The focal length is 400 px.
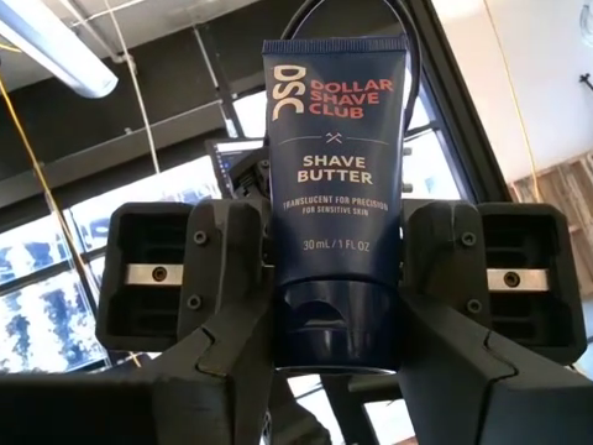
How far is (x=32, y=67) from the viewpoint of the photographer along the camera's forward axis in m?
2.788

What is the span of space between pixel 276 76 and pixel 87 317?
11.614 feet

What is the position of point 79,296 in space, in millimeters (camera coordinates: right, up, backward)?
(-1713, -581, -3124)

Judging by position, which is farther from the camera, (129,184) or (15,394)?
(129,184)

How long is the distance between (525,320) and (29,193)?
3581mm

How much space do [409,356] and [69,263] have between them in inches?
139.28

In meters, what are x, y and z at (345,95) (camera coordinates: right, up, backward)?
(0.012, 0.030, -0.096)

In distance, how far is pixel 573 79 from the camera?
3.094 meters

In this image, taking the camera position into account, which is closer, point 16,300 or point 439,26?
point 439,26

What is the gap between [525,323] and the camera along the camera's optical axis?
15.6 centimetres

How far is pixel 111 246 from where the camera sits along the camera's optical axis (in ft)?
0.535

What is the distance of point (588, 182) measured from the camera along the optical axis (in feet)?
10.438

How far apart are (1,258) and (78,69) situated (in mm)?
2016

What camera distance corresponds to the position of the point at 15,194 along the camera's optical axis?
3.014 metres

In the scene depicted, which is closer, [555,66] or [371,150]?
[371,150]

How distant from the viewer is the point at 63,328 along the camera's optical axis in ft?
10.243

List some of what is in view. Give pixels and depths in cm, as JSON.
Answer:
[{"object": "dark shave-butter tube", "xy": [334, 186], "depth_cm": 9.2}]

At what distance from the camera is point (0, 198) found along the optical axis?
118.40 inches
